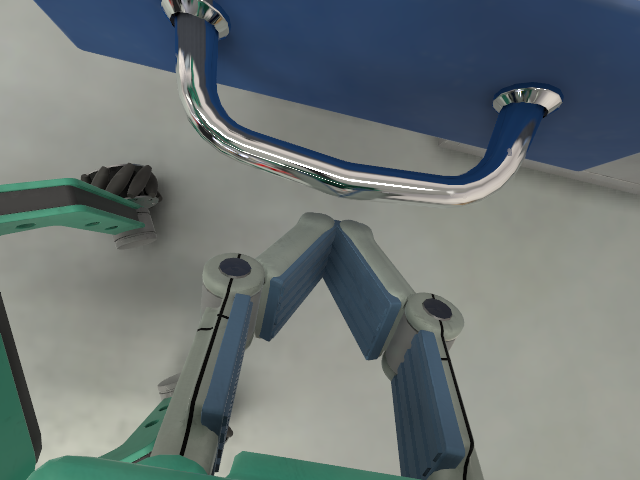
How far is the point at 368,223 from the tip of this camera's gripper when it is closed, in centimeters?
56.4

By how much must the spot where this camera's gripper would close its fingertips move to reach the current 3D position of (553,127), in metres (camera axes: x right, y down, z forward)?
(0.084, -0.048, 0.014)

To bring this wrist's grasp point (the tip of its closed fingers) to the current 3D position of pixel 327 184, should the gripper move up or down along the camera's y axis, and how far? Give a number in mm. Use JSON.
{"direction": "up", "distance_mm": 23}

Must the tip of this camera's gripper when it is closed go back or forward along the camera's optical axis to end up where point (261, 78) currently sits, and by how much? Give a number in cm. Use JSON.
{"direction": "forward", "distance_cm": 2.2}

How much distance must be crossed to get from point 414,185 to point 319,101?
0.222 ft

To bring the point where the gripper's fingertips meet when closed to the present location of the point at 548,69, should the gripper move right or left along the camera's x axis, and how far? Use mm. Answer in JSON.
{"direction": "right", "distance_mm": 63}

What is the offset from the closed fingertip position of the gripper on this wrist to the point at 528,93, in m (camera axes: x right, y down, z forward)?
(0.062, -0.052, -0.010)

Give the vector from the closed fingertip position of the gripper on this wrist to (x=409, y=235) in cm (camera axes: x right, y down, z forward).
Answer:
(16.2, -1.4, 56.3)

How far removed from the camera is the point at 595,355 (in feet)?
2.337

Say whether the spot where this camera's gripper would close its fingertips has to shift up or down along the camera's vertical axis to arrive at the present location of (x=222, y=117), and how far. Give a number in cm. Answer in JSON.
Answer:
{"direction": "up", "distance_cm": 4.2}

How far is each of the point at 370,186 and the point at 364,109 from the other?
5.9 centimetres

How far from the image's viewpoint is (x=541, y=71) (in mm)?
110

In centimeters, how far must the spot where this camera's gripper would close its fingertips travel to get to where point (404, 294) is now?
3.5

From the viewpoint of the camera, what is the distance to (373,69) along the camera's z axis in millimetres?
127

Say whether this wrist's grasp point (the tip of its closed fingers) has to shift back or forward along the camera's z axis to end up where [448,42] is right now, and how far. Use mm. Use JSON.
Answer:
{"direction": "back", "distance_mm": 21}

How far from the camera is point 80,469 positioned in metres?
0.037

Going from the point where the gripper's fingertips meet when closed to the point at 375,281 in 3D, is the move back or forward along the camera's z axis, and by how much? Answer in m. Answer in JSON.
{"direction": "back", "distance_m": 0.025}

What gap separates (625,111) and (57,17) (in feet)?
0.647

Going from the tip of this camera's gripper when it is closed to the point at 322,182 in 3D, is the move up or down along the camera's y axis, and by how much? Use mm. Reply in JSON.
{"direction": "up", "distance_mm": 23}

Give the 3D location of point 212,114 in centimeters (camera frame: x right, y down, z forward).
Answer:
(-3.1, -3.6, 10.9)
